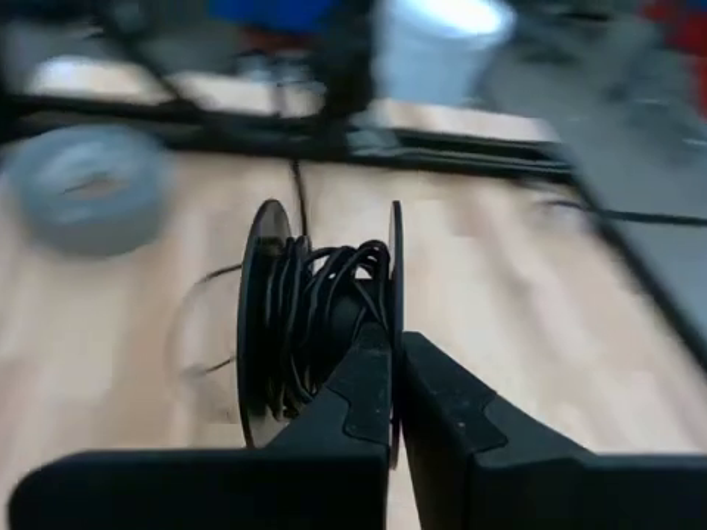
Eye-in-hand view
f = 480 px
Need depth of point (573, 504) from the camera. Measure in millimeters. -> 39
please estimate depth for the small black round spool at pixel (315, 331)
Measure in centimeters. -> 12.6
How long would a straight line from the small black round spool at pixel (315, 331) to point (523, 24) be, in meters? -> 3.858
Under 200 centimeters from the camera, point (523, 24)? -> no
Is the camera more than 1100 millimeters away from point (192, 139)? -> no
